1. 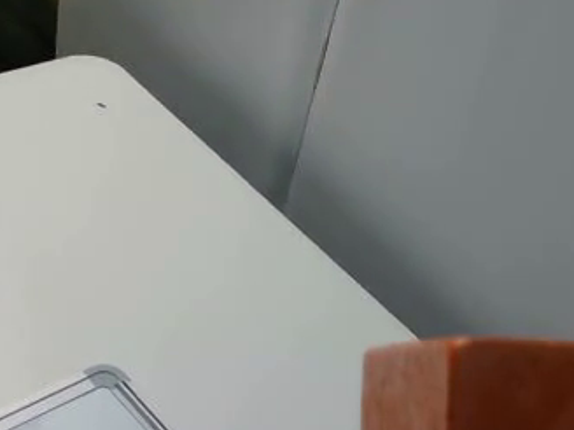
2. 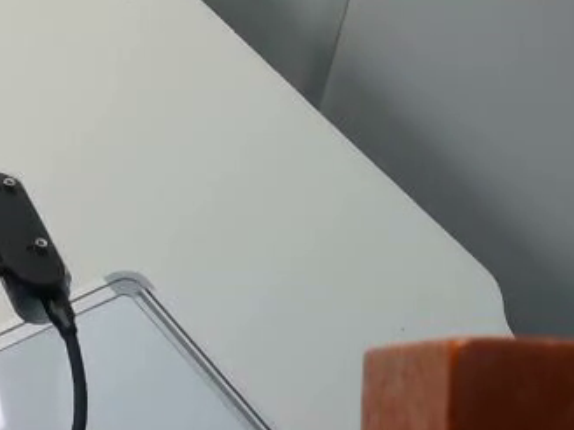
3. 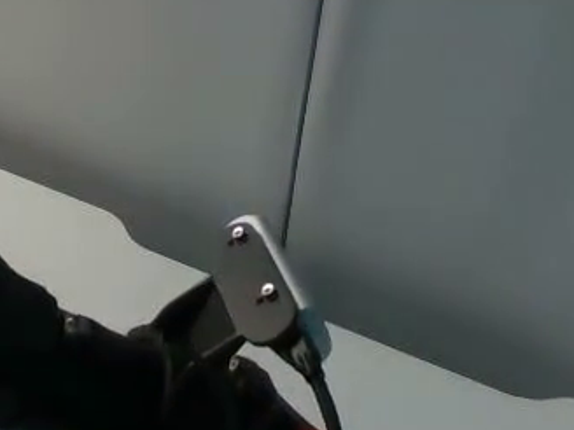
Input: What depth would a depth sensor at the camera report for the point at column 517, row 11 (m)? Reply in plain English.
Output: That's 0.738 meters.
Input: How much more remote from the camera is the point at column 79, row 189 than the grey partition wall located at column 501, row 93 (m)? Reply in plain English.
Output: It's 0.243 meters deeper.
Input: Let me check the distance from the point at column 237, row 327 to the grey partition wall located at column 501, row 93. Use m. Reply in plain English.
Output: It comes to 0.394 meters.
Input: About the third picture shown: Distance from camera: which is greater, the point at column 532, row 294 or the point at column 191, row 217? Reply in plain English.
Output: The point at column 191, row 217 is more distant.
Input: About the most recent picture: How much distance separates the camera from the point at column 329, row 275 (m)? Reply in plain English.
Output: Somewhere near 0.917 meters.
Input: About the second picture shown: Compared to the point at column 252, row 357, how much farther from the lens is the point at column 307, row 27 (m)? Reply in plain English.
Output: 0.253 meters behind.
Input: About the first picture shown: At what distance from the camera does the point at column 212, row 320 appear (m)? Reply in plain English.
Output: Estimated at 0.802 meters.
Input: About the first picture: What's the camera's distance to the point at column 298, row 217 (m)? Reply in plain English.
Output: Depth: 0.987 meters.
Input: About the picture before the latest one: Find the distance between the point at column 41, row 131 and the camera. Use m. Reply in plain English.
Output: It's roughly 0.783 meters from the lens.
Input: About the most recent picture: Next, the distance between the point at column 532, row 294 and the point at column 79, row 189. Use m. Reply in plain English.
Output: Somewhere around 0.434 meters.
